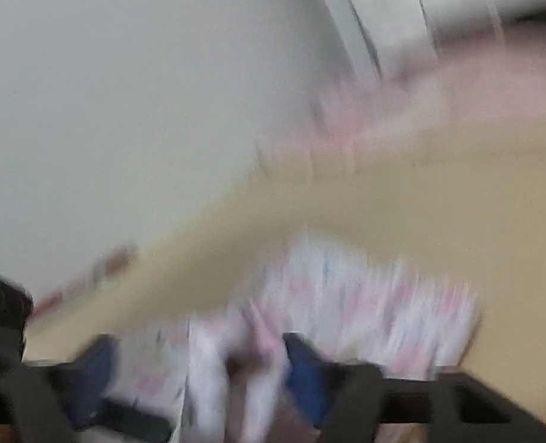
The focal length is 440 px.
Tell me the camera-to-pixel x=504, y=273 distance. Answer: 26.5 centimeters
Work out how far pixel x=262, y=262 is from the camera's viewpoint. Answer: 42.1 centimeters
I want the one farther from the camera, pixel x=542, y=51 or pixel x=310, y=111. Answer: Pixel x=310, y=111
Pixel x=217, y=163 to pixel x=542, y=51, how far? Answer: 57.1 centimeters
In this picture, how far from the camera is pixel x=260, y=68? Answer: 80.3 centimeters
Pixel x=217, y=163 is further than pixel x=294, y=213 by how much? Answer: 22.8 centimeters
